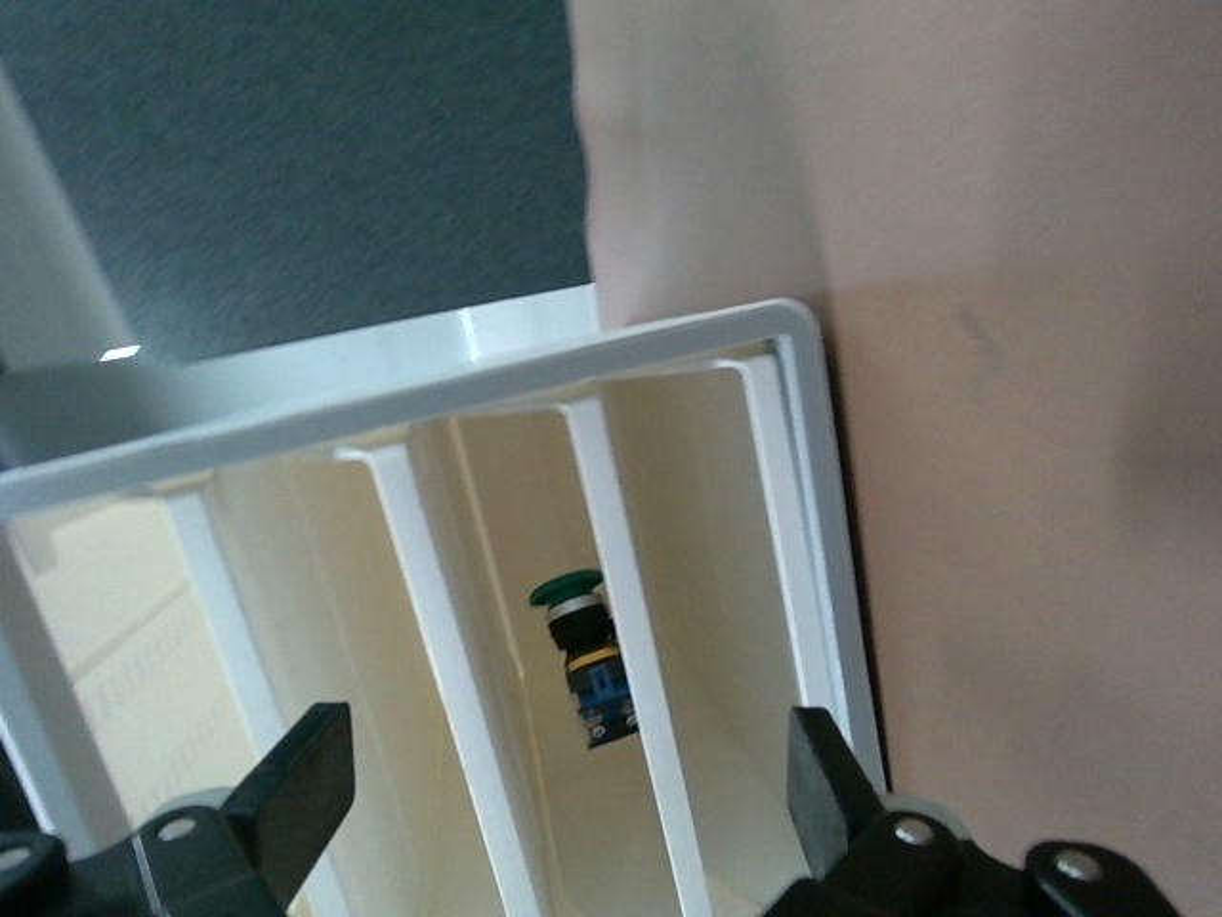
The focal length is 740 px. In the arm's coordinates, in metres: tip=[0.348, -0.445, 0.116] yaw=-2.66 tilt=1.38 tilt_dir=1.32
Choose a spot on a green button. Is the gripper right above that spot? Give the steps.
Green button: pixel (579, 642)
Spot straight below the gripper: (1047, 599)
Offset right in the image ≈ -0.093 m
Offset up in the image ≈ -0.150 m
Image right, in the arm's axes = (cos(yaw), sin(yaw)) = (cos(-2.66), sin(-2.66)) = (-0.886, -0.463)
Image up, in the arm's axes = (-sin(yaw), cos(yaw)) = (0.463, -0.886)
Move = offset right × image right + offset up × image up = -0.093 × (-0.886, -0.463) + (-0.150) × (0.463, -0.886) = (0.013, 0.176) m
Goal = tip + move = (0.348, -0.445) + (0.013, 0.176) = (0.361, -0.269) m
Length of the move = √(0.013² + 0.176²) = 0.176 m
Lined up (within 0.02 m)? 0.176 ≥ 0.02, so no
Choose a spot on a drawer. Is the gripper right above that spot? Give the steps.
Drawer: pixel (631, 631)
Spot straight below the gripper: (1047, 599)
Offset right in the image ≈ -0.060 m
Offset up in the image ≈ -0.081 m
Image right, in the arm's axes = (cos(yaw), sin(yaw)) = (cos(-2.66), sin(-2.66)) = (-0.886, -0.463)
Image up, in the arm's axes = (-sin(yaw), cos(yaw)) = (0.463, -0.886)
Move = offset right × image right + offset up × image up = -0.060 × (-0.886, -0.463) + (-0.081) × (0.463, -0.886) = (0.016, 0.100) m
Goal = tip + move = (0.348, -0.445) + (0.016, 0.100) = (0.364, -0.345) m
Length of the move = √(0.016² + 0.100²) = 0.101 m
Lined up (within 0.02 m)? 0.101 ≥ 0.02, so no
